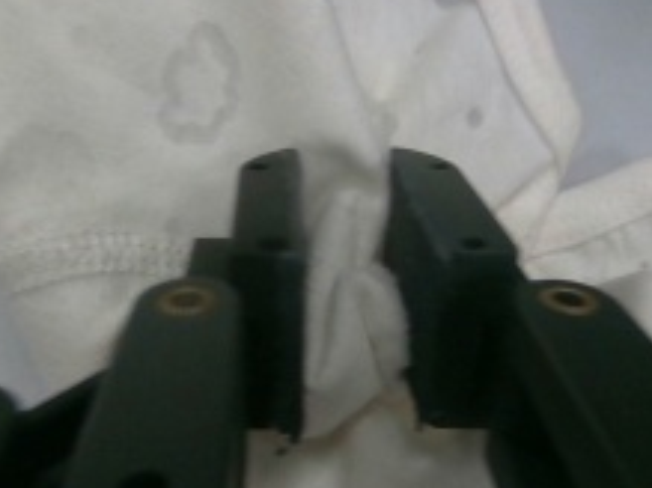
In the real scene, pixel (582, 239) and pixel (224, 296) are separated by 6.8 centimeters, point to point.
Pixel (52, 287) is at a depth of 9.0 centimeters.
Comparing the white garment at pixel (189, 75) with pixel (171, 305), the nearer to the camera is pixel (171, 305).
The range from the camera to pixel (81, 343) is 8.9 centimeters.
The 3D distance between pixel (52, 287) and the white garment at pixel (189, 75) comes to 3.9 centimeters.
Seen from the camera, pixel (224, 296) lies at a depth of 7.3 centimeters.
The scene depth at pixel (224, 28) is 10.3 centimeters.
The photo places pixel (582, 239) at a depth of 11.2 centimeters.
